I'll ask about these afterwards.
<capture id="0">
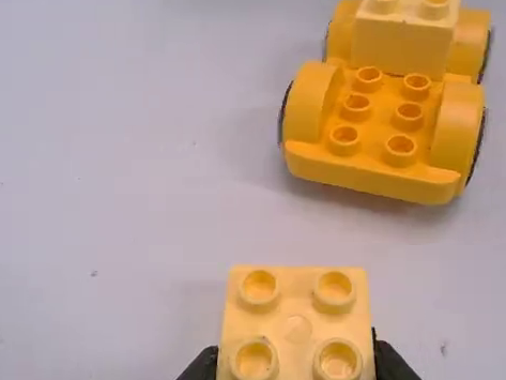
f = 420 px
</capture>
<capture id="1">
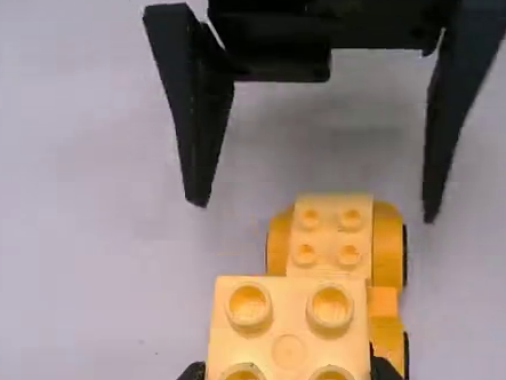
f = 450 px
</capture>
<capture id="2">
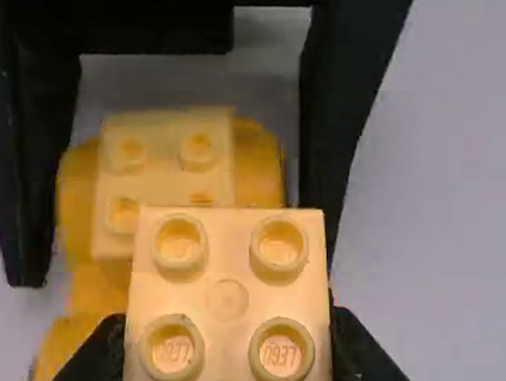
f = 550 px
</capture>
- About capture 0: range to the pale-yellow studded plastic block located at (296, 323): 3.4 inches
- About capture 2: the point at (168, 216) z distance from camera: 3.6 inches
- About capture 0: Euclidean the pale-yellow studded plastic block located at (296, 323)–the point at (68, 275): 3.0 inches
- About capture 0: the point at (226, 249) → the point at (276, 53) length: 4.4 inches
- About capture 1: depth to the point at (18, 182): 11.8 inches
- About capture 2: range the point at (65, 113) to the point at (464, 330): 4.9 inches
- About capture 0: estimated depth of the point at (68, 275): 5.1 inches
